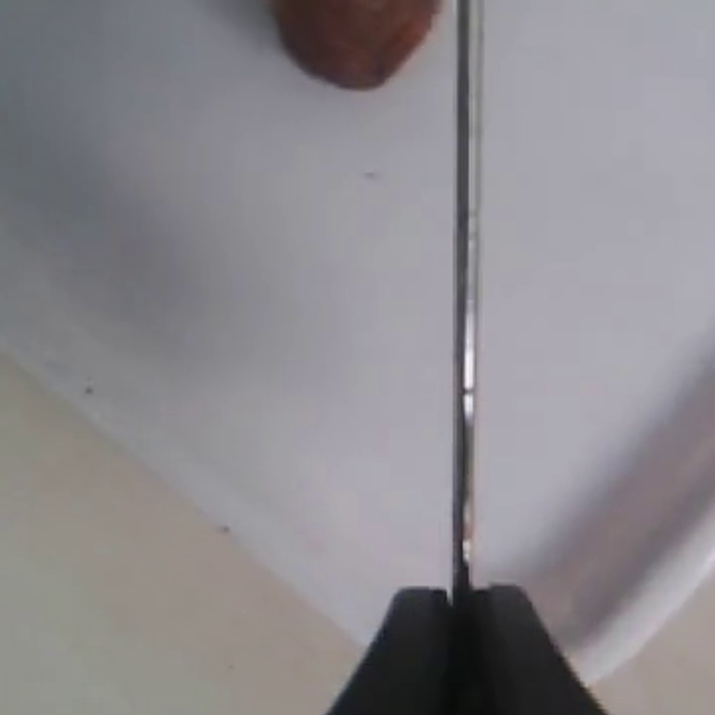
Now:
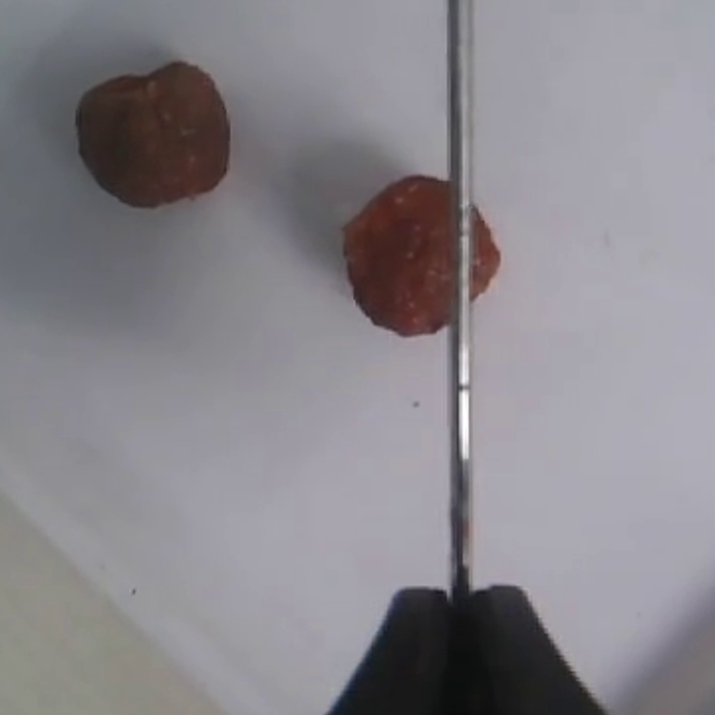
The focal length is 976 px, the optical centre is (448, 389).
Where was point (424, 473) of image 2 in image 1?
[375, 252]
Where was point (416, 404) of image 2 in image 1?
[362, 174]
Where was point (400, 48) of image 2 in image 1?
out of view
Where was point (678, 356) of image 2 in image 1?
[654, 100]
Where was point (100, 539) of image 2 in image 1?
[35, 341]
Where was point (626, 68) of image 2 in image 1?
out of view
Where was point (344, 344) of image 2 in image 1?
[279, 109]
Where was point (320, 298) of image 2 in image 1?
[249, 57]
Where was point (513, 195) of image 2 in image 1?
out of view
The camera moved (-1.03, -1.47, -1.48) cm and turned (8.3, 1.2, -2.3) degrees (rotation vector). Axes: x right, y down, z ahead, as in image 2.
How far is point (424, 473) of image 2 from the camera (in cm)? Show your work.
In image 1: (375, 252)
Lens distortion: small
Without the rotation = (375, 252) rotated by (-8.3, -1.2, 2.3) degrees = (358, 391)
Disparity in y = 391 - 473 = -82 px
Pixels from centre = 391 - 389 = 2 px
Depth = (focal length · move down - pixels from centre · move ahead) / disparity = (976 · (-1.47) - 2 · (-1.48)) / (-82) = (-1434.72 - (-2.96)) / (-82) = -1431.76 / (-82) = 17.5 cm
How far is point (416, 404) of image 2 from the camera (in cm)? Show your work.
In image 1: (362, 174)
Lens distortion: small
Without the rotation = (362, 174) rotated by (-8.3, -1.2, 2.3) degrees = (349, 315)
Disparity in y = 315 - 404 = -89 px
Pixels from centre = 315 - 389 = -74 px
Depth = (focal length · move down - pixels from centre · move ahead) / disparity = (976 · (-1.47) - (-74) · (-1.48)) / (-89) = (-1434.72 - 109.52) / (-89) = -1544.24 / (-89) = 17.4 cm
